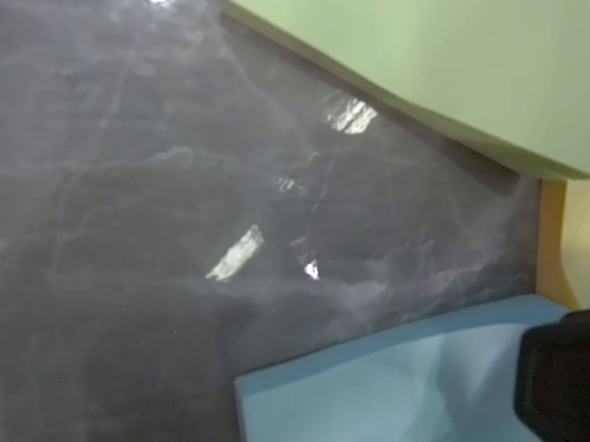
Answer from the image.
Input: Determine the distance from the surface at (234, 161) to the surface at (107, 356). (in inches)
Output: 1.6 inches
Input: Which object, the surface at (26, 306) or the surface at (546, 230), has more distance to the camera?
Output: the surface at (546, 230)
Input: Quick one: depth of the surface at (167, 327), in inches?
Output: 3.7 inches
